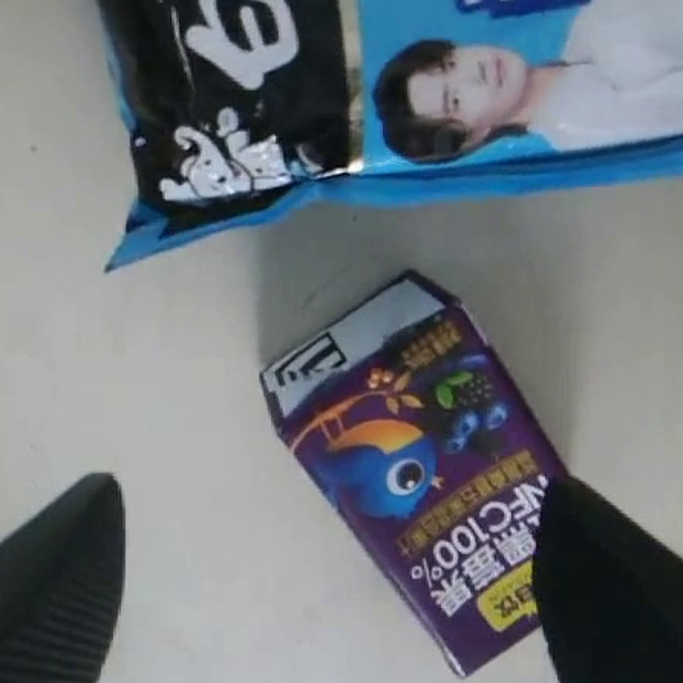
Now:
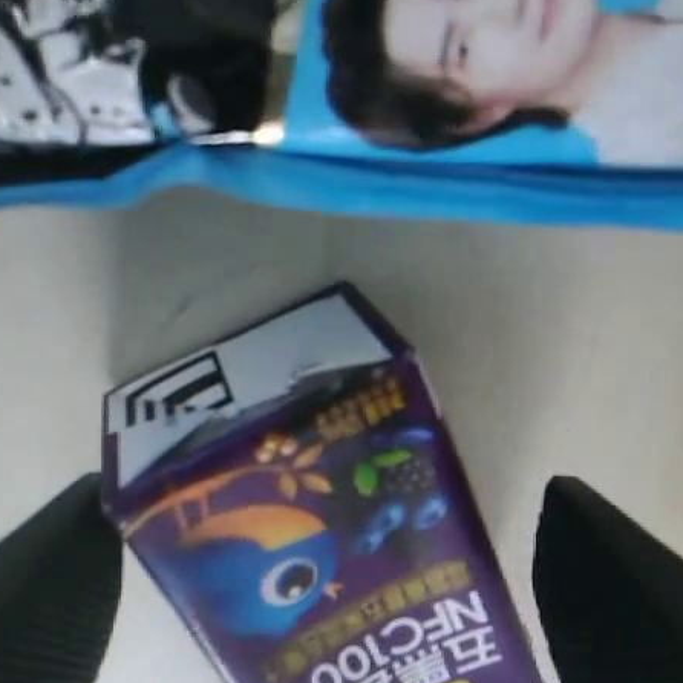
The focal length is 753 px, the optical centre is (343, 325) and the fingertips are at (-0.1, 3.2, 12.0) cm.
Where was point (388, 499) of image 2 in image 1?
[464, 410]
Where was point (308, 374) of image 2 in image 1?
[393, 333]
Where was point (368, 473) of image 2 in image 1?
[445, 391]
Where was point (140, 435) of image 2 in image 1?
[289, 389]
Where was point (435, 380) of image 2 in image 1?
[482, 322]
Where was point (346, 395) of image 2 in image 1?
[419, 335]
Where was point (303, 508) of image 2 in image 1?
[405, 421]
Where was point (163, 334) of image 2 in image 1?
[293, 328]
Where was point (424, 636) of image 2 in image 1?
[512, 515]
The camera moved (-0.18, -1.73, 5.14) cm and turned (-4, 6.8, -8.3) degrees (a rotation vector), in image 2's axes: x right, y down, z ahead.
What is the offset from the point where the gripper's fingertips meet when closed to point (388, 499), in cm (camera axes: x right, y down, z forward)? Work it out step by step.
In image 1: (464, 410)
Lens distortion: small
Corrected for the turn = (464, 410) rotated by (4, -6.8, 8.3) degrees = (364, 366)
Shift in y = 366 - 499 = -133 px
Pixels from centre = 366 - 325 = 41 px
Depth = (focal length * move down - pixels from centre * move ahead) / shift = (753 * (-1.73) - 41 * 5.14) / (-133) = (-1302.69 - 210.74) / (-133) = -1513.43 / (-133) = 11.4 cm
Right of the camera = (x - centre x) * depth / focal length = (388 - 343) * 11.4 / 753 = 0.7 cm
Down from the camera = (y - centre y) * depth / focal length = (499 - 325) * 11.4 / 753 = 2.6 cm
Offset = (right, down, depth) - fingertips = (0.7, 2.6, 11.4) - (-0.1, 3.2, 12.0) = (0.8, -0.6, -0.6) cm
Would closing now pinch that exact spot? yes
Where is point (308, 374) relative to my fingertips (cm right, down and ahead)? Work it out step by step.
In image 1: (393, 333)
Lens distortion: small
Corrected for the turn = (393, 333) rotated by (4, -6.8, 8.3) degrees = (306, 281)
Shift in y = 281 - 374 = -93 px
Pixels from centre = 281 - 325 = -44 px
Depth = (focal length * move down - pixels from centre * move ahead) / shift = (753 * (-1.73) - (-44) * 5.14) / (-93) = (-1302.69 - (-226.16)) / (-93) = -1076.53 / (-93) = 11.6 cm
Right of the camera = (x - centre x) * depth / focal length = (308 - 343) * 11.6 / 753 = -0.5 cm
Down from the camera = (y - centre y) * depth / focal length = (374 - 325) * 11.6 / 753 = 0.8 cm
Offset = (right, down, depth) - fingertips = (-0.5, 0.8, 11.6) - (-0.1, 3.2, 12.0) = (-0.4, -2.4, -0.4) cm
Would closing now pinch that exact spot? no
